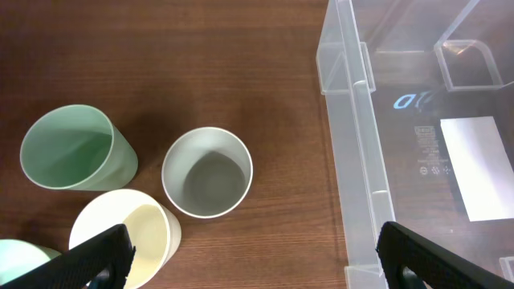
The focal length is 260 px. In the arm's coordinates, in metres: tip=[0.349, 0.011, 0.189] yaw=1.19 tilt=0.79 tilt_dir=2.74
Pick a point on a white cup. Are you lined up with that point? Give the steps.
White cup: at (207, 167)
Going straight down, the gripper lands at: (252, 236)
Error right in the picture ≈ -0.053 m
Error up in the picture ≈ 0.075 m
Picture right, in the arm's axes = (cos(yaw), sin(yaw)) = (cos(1.19), sin(1.19)) = (0.372, 0.928)
Picture up, in the arm's axes = (-sin(yaw), cos(yaw)) = (-0.928, 0.372)
Move = error right * picture right + error up * picture up = -0.053 * (0.372, 0.928) + 0.075 * (-0.928, 0.372) = (-0.089, -0.021) m
Target = tip + move = (0.349, 0.011) + (-0.089, -0.021) = (0.260, -0.010) m
Distance to move = sqrt((-0.089)^2 + (-0.021)^2) = 0.091 m
Lined up (within 0.02 m)? 0.091 >= 0.02, so no
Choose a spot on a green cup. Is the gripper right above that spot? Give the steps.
Green cup: at (77, 155)
Going straight down, the gripper lands at: (252, 236)
Error right in the picture ≈ -0.192 m
Error up in the picture ≈ 0.081 m
Picture right, in the arm's axes = (cos(yaw), sin(yaw)) = (cos(1.19), sin(1.19)) = (0.372, 0.928)
Picture up, in the arm's axes = (-sin(yaw), cos(yaw)) = (-0.928, 0.372)
Move = error right * picture right + error up * picture up = -0.192 * (0.372, 0.928) + 0.081 * (-0.928, 0.372) = (-0.147, -0.148) m
Target = tip + move = (0.349, 0.011) + (-0.147, -0.148) = (0.202, -0.137) m
Distance to move = sqrt((-0.147)^2 + (-0.148)^2) = 0.209 m
Lined up (within 0.02 m)? 0.209 >= 0.02, so no
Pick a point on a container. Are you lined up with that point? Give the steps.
Container: at (414, 55)
Going straight down, the gripper lands at: (252, 236)
Error right in the picture ≈ 0.223 m
Error up in the picture ≈ 0.237 m
Picture right, in the arm's axes = (cos(yaw), sin(yaw)) = (cos(1.19), sin(1.19)) = (0.372, 0.928)
Picture up, in the arm's axes = (-sin(yaw), cos(yaw)) = (-0.928, 0.372)
Move = error right * picture right + error up * picture up = 0.223 * (0.372, 0.928) + 0.237 * (-0.928, 0.372) = (-0.137, 0.295) m
Target = tip + move = (0.349, 0.011) + (-0.137, 0.295) = (0.212, 0.306) m
Distance to move = sqrt((-0.137)^2 + 0.295^2) = 0.325 m
Lined up (within 0.02 m)? 0.325 >= 0.02, so no
